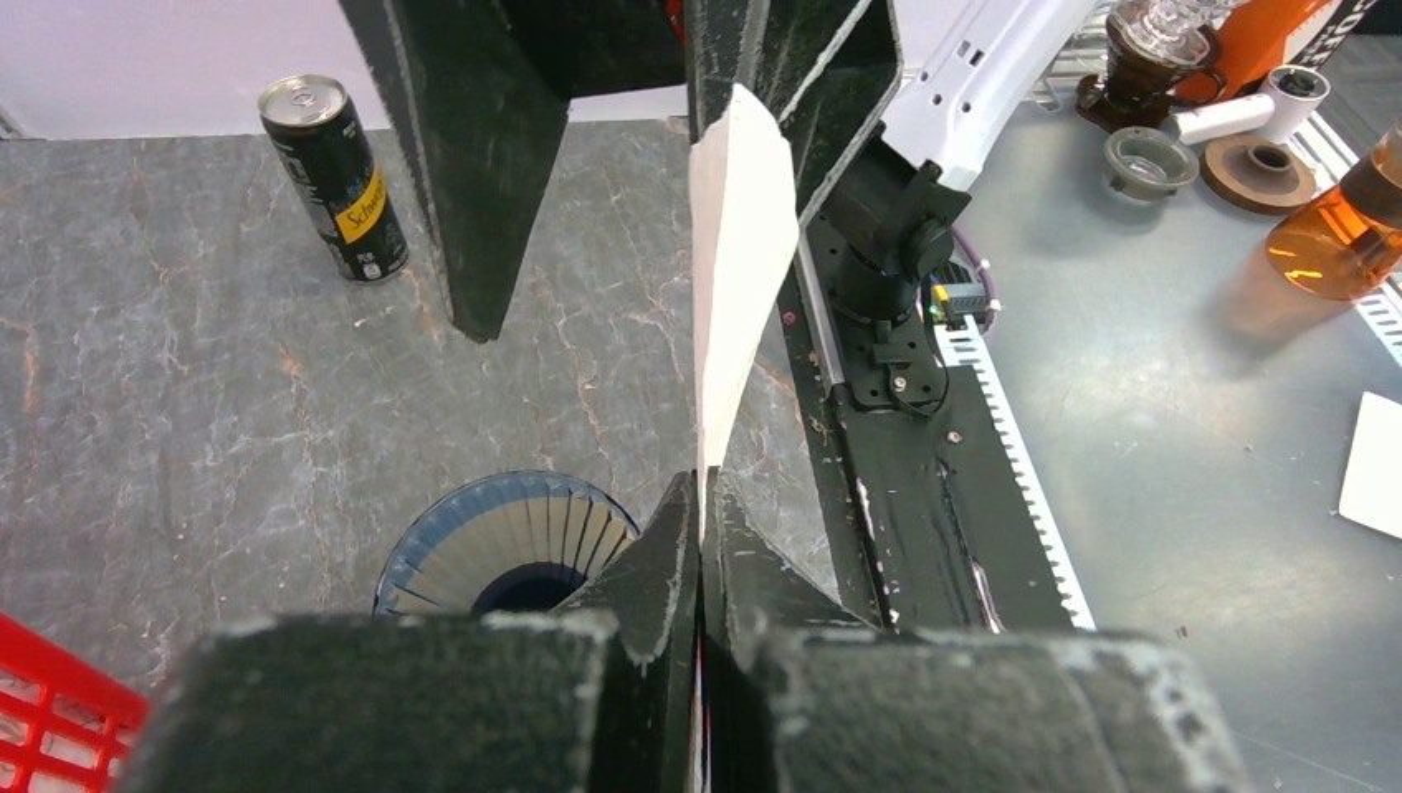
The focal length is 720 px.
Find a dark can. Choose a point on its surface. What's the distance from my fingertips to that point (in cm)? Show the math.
Where the fingertips would meet: pixel (704, 487), depth ~ 14.9 cm
Dark can: pixel (305, 103), depth ~ 45.3 cm
Ahead = object depth - fingertip depth = 45.3 - 14.9 = 30.4 cm
Right of the fingertips ~ -25.9 cm
Down from the fingertips ~ -20.8 cm
Straight-line distance = sqrt(ahead**2 + right**2 + down**2) = sqrt(30.4**2 + (-25.9)**2 + (-20.8)**2) = 45.0 cm
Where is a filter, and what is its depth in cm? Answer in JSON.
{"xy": [528, 529], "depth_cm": 28.7}
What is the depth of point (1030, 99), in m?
0.737
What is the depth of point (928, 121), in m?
0.429
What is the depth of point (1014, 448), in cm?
51.2
